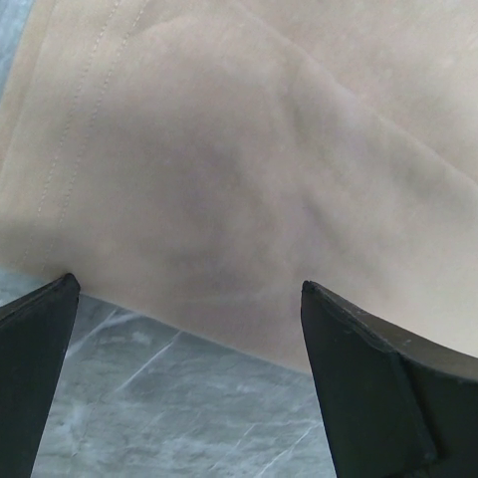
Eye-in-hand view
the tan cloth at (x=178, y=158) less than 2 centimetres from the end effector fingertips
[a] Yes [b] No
[b]
